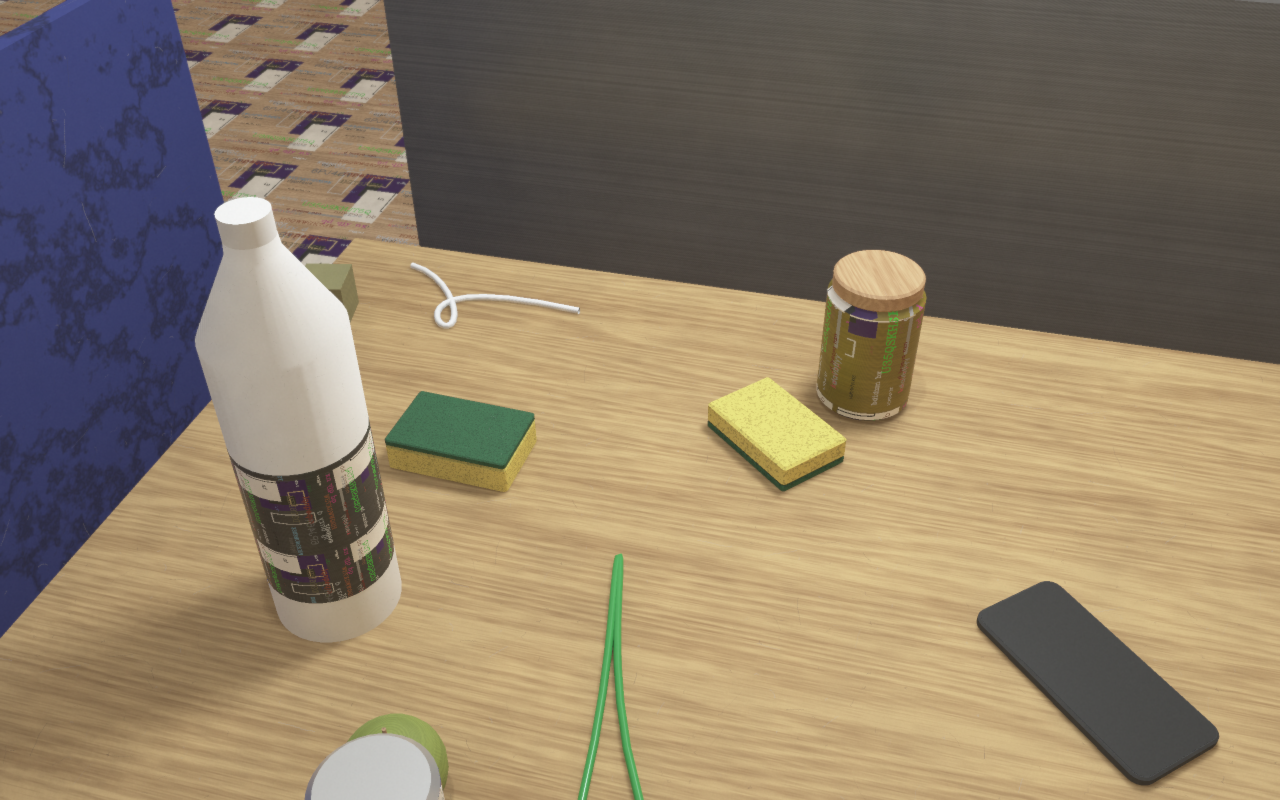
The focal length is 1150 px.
From the camera's point of view, which is nearer: the phone @ (x=1098, y=682) or the jar @ (x=871, y=334)?

The phone.

Tell me which of the surface at (x=521, y=303) and the surface at (x=895, y=403) sits nearer to the lens.

The surface at (x=895, y=403).

Of the sponge @ (x=462, y=440) and the surface at (x=520, y=333), is the latter farther from the camera? True or false?

True.

From the camera's viewpoint, is the surface at (x=907, y=397) closer in than the surface at (x=728, y=663)? True or false?

False.

The surface at (x=333, y=761) and the surface at (x=280, y=573): which of them is farther from the lens?

The surface at (x=280, y=573).

Report the point-to-point distance between the surface at (x=895, y=403) and the sponge @ (x=462, y=440). (Unit: inches) Round it.

14 in.

Taking depth into account, what's the distance between the surface at (x=521, y=303) and the jar @ (x=871, y=334) in inches? Round it.

14 in.

distance from the surface at (x=280, y=573) to the phone @ (x=1098, y=682) in inches? Round it.

21 in.

